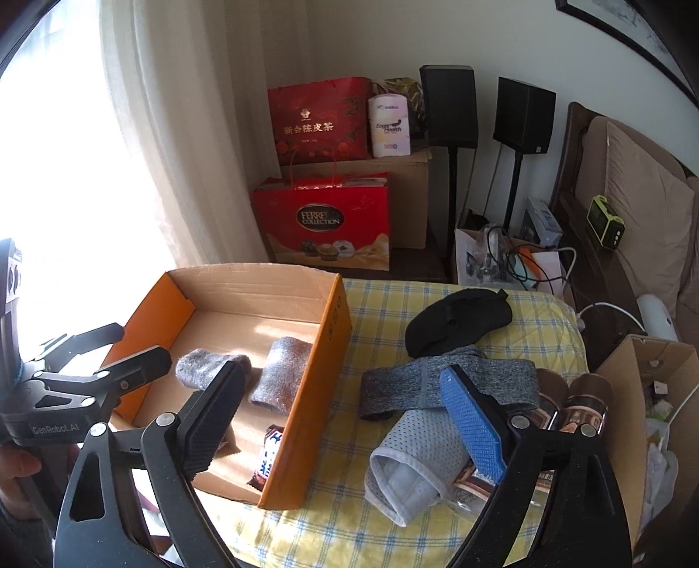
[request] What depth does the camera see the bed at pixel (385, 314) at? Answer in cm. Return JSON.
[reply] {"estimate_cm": 36.5}
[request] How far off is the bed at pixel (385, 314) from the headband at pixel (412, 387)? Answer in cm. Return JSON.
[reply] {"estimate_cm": 15.1}
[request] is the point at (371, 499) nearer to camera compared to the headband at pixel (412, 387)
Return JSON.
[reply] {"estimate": true}
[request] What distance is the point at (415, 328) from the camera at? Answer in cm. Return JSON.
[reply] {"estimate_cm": 31.9}
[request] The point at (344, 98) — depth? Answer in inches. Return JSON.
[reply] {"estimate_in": 19.0}
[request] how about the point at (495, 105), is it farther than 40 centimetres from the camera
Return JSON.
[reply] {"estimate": true}
